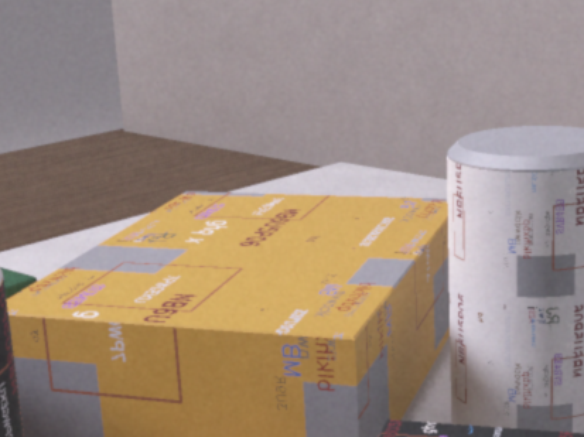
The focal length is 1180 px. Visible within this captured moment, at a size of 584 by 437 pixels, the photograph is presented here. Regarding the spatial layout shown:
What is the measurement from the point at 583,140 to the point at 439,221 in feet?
0.440

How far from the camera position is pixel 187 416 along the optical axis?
46.1 centimetres

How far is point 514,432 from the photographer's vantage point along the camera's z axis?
1.155 ft

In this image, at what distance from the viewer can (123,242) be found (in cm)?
56.9

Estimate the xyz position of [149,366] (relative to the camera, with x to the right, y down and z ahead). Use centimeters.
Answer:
(-5.6, 5.8, 46.1)

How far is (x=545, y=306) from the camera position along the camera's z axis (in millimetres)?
440

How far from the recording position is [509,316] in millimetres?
444

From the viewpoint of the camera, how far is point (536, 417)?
17.78 inches

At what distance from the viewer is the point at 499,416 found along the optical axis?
1.499ft

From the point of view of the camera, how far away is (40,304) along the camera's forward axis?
0.485m

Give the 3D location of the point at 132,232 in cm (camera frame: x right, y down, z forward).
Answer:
(-7.9, 0.7, 58.6)

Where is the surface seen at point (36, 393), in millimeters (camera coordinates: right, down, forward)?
(-105, 72, 482)

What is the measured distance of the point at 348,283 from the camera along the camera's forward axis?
0.490 m
